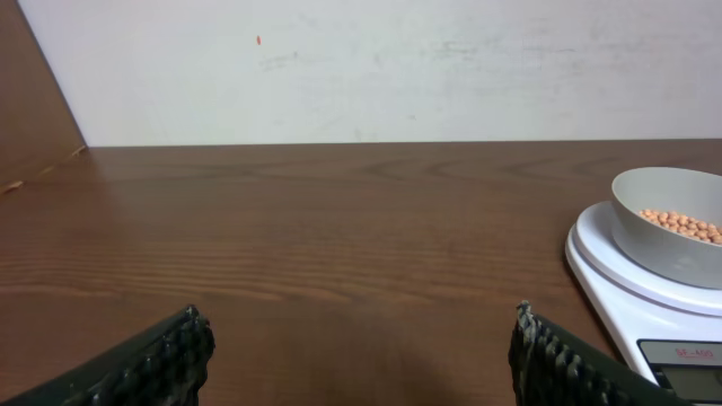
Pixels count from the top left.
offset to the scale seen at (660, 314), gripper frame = 21.5 cm to the right; 11.6 cm down; 13.1 cm forward
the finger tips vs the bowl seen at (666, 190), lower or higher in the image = lower
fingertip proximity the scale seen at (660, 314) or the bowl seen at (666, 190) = the scale
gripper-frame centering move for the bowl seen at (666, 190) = 27.5 cm to the right; 6.2 cm down
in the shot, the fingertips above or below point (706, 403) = above
